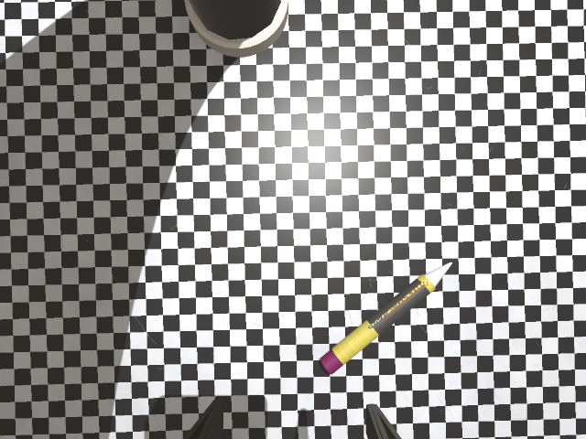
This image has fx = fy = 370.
Please estimate how far the marker near (x=382, y=319) lies from the spot at pixel (x=306, y=265).

Around 81 mm

From the camera, how far is the marker near (x=382, y=319)?

Around 323 mm

Q: distance between the spot at pixel (x=153, y=153) and the spot at pixel (x=499, y=269)?

Around 335 mm

